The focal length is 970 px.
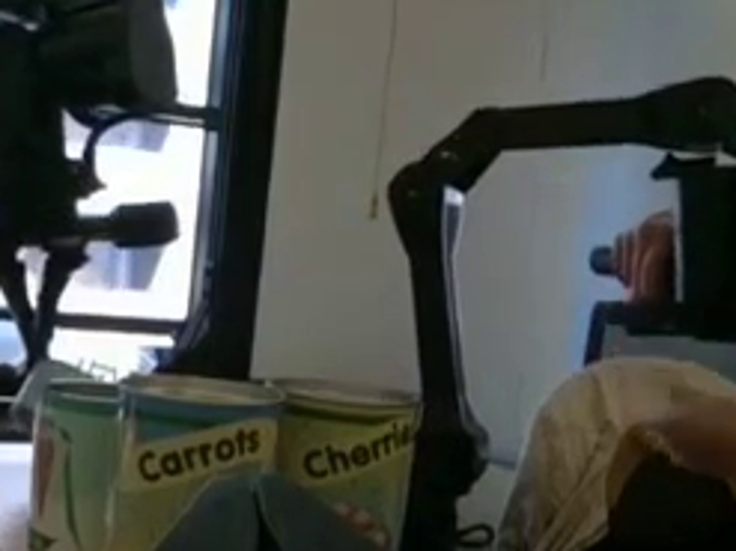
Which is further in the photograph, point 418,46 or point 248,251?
point 418,46

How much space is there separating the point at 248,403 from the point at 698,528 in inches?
64.48

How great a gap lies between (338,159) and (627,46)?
939 mm

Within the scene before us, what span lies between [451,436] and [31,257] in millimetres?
533

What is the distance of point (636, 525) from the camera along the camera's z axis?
5.932ft

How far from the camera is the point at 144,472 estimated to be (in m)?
0.350

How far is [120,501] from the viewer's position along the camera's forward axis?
355 mm

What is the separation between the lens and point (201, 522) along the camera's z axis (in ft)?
0.287

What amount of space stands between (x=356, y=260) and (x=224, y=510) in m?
2.663

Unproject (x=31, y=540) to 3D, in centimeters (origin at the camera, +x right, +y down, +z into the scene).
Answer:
(-15.5, 12.3, 41.9)

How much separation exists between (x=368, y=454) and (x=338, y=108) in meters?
2.375

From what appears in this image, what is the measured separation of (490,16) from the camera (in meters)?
2.883

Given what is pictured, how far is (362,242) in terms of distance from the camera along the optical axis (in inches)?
108.54

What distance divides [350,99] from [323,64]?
122mm

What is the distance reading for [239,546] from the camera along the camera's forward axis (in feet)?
0.268

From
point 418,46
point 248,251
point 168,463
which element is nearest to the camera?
point 168,463

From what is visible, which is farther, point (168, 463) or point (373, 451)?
point (373, 451)

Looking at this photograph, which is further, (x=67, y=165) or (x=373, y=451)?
(x=67, y=165)

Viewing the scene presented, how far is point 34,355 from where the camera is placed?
1.920ft

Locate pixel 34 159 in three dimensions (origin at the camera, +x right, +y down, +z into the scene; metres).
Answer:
(-0.197, -0.070, 0.550)

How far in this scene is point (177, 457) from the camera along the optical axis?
0.348 metres

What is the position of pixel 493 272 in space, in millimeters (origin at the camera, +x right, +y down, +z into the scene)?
(327, -3, 2837)

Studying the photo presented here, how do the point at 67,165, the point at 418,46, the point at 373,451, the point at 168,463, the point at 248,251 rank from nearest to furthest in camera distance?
the point at 168,463
the point at 373,451
the point at 67,165
the point at 248,251
the point at 418,46
